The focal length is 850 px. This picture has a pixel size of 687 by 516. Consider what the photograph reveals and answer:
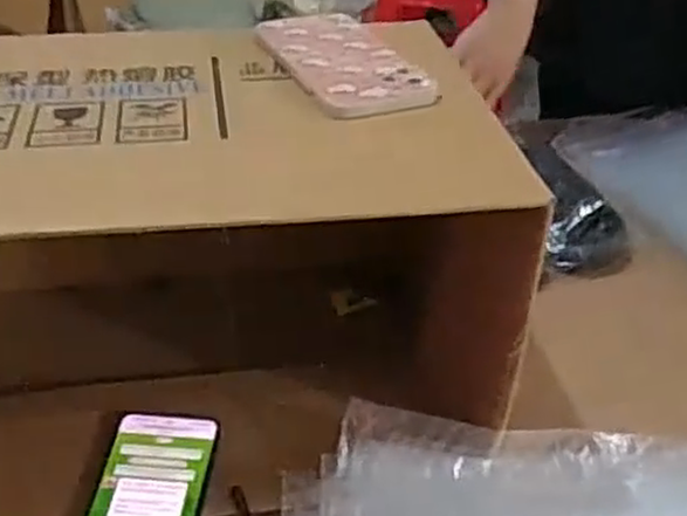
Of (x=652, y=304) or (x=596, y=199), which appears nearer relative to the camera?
(x=652, y=304)

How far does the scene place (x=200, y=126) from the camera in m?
0.543

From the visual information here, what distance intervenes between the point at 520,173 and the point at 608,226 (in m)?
0.398

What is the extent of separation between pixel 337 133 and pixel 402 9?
2.235 metres

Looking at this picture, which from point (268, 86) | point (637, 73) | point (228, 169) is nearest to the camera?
point (228, 169)

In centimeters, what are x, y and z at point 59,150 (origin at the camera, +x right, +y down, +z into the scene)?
(-17.0, -6.5, 50.9)

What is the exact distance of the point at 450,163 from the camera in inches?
20.56

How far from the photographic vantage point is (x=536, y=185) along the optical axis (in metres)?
0.499

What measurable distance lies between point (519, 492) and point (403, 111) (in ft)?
0.909

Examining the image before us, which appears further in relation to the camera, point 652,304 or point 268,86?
point 652,304

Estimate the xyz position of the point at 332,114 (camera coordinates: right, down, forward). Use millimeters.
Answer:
(-7, -94, 557)

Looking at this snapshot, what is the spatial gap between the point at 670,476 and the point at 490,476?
0.135m

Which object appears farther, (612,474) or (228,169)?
(612,474)

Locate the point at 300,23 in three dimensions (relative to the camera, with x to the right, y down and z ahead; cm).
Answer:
(-3.4, -18.5, 67.1)

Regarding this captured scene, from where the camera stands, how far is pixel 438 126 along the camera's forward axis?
54.3 cm

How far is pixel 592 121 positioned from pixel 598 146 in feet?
0.150

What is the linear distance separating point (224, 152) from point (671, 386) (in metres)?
0.466

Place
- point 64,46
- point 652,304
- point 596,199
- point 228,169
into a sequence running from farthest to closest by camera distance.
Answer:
point 596,199, point 652,304, point 64,46, point 228,169

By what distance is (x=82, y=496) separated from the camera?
1.907 feet

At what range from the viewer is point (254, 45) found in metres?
0.665

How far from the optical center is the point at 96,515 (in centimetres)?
57.1

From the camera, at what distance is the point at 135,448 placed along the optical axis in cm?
60.7

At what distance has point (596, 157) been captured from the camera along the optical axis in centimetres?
109.0
